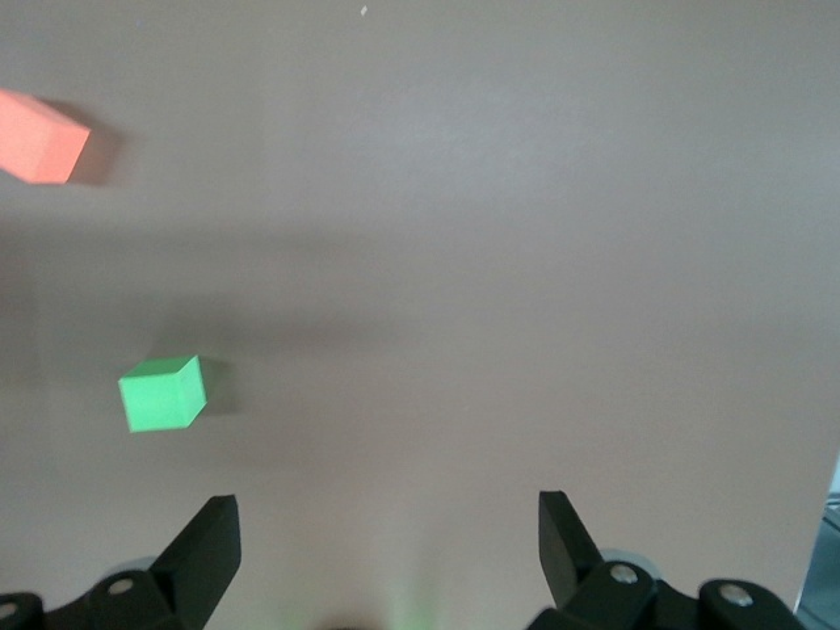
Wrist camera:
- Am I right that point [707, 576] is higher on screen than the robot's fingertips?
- No.
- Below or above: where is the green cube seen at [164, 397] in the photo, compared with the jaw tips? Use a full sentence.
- The green cube seen at [164, 397] appears above the jaw tips in the photo.
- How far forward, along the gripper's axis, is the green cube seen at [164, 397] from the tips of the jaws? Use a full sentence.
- The green cube seen at [164, 397] lies ahead of the gripper tips, along the gripper axis, by 362 millimeters.
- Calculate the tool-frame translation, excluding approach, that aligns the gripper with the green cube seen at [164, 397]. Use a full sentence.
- The sideways and vertical offset from the gripper's axis to the green cube seen at [164, 397] is 256 millimeters left and 66 millimeters down.
